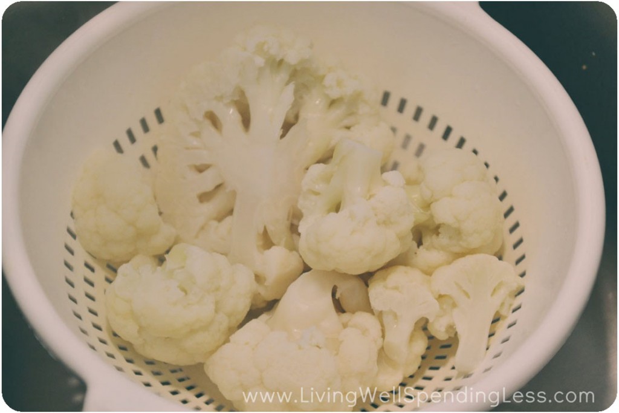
Prompt: How far is the wet cauliflower @ [179, 303] from where the picture was taken?
Response: 426 mm.

Prompt: How far is the white cauliflower @ [258, 148] from where the picture was taken?
Response: 467 mm.

Prompt: How far is the point at [116, 22] from where the picture was taken?
Response: 458 mm.

Prompt: How far is the point at [557, 146] from where the picture was taken?
Response: 443 mm.

Prompt: How far is the point at [59, 345] from where the picture was taken?
Response: 389 mm.

